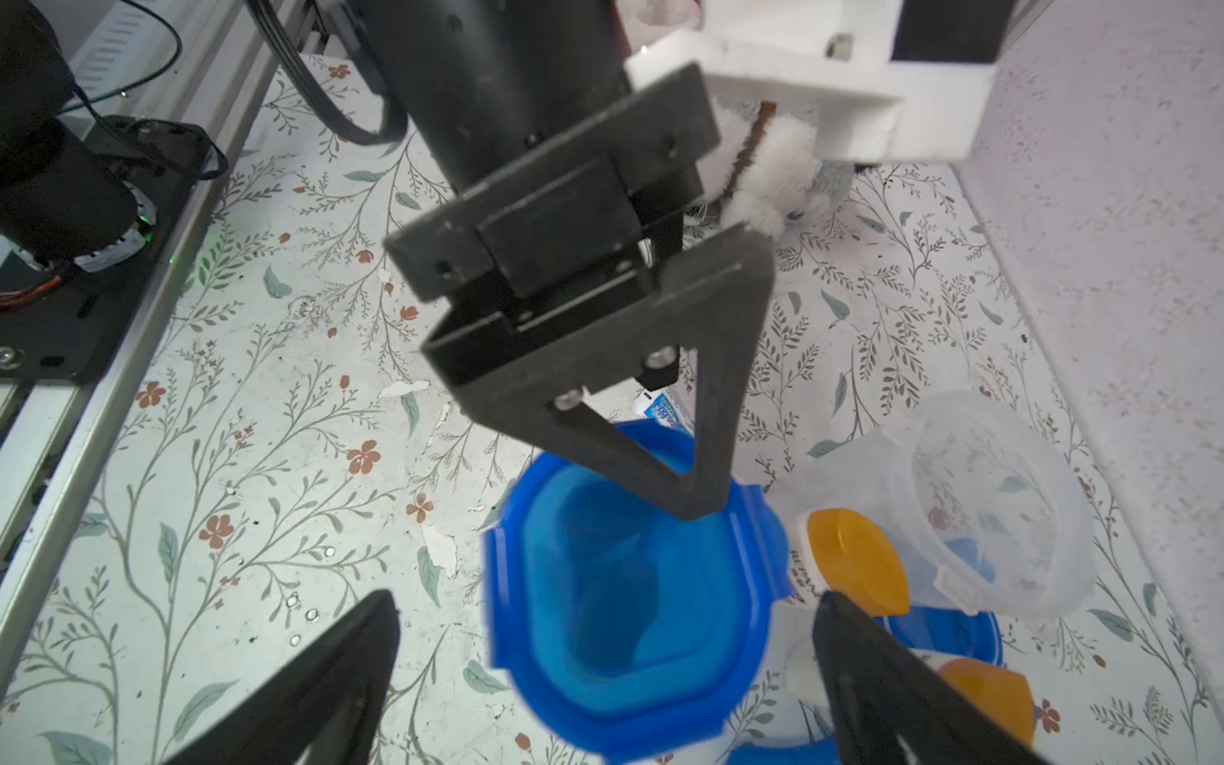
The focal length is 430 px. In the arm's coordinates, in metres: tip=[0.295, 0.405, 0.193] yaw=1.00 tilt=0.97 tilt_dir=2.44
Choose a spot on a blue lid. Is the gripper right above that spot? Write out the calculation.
Blue lid: pixel (630, 635)
Spot straight below the gripper: (587, 619)
Offset right in the picture ≈ 0.014 m
Offset up in the picture ≈ -0.003 m
Picture right, in the arm's axes = (cos(yaw), sin(yaw)) = (cos(1.00), sin(1.00)) = (0.540, 0.841)
Picture up, in the arm's axes = (-sin(yaw), cos(yaw)) = (-0.841, 0.540)
Move = offset right × picture right + offset up × picture up = 0.014 × (0.540, 0.841) + (-0.003) × (-0.841, 0.540) = (0.010, 0.010) m
New position = tip + move = (0.295, 0.405) + (0.010, 0.010) = (0.305, 0.415) m
Length of the move = √(0.010² + 0.010²) = 0.014 m
Lined up (within 0.02 m)? 0.014 < 0.02, so yes
